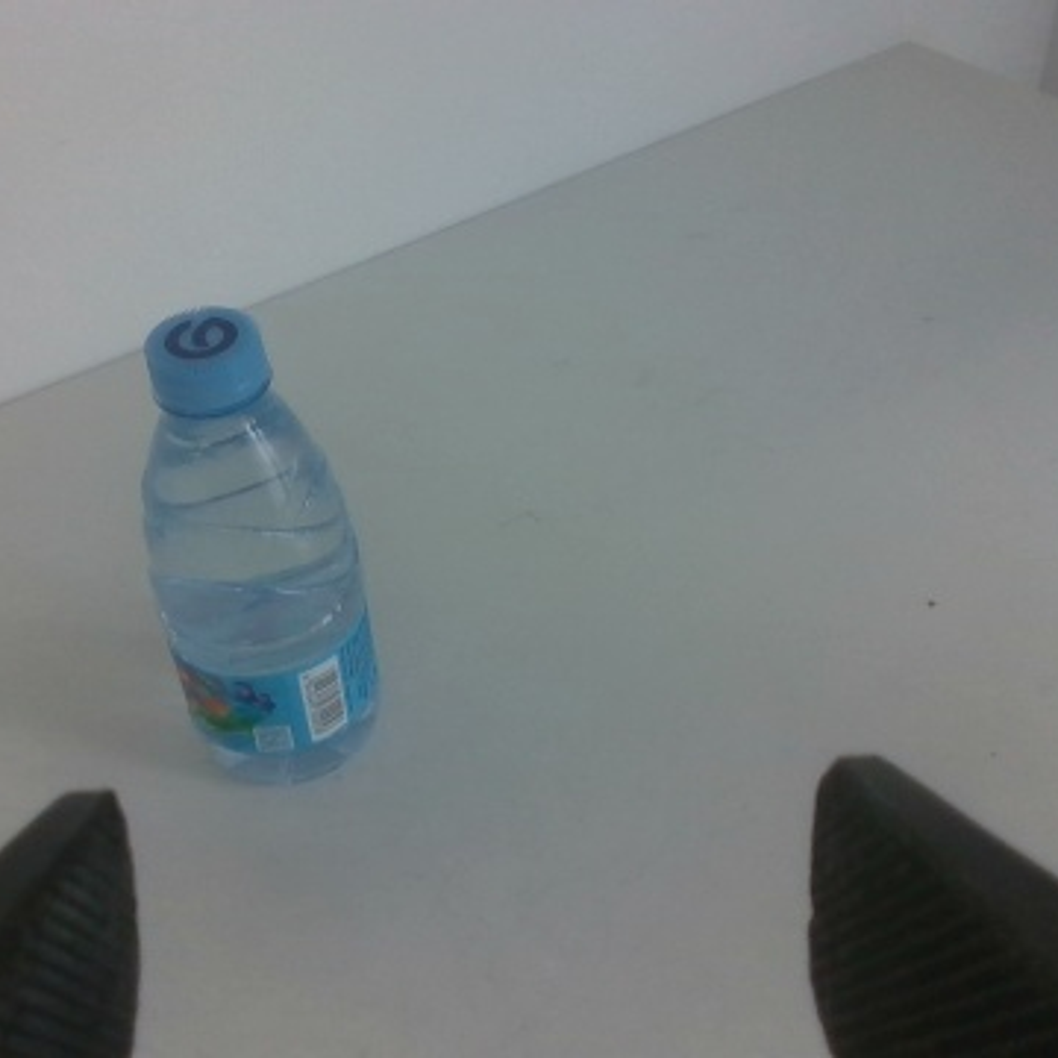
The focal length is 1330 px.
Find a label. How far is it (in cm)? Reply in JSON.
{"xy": [260, 709], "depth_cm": 41.2}
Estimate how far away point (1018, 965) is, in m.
0.08
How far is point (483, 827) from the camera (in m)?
0.42
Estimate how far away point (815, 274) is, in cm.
65.3
